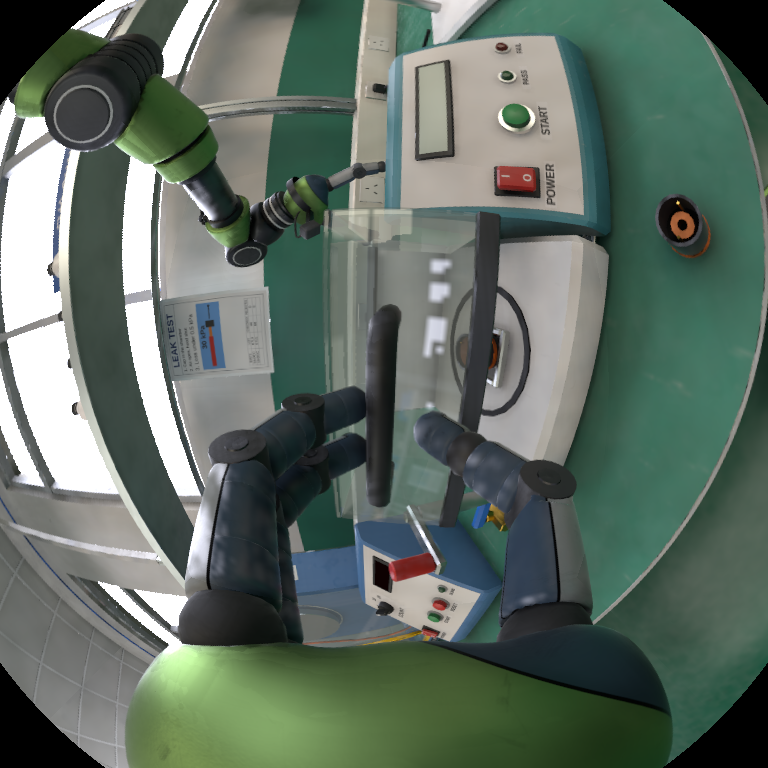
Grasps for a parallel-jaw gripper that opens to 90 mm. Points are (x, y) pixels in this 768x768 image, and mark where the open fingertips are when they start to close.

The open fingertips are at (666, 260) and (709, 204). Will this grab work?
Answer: Yes

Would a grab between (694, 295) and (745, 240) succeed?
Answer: No

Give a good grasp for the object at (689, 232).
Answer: [[661, 254], [713, 207]]

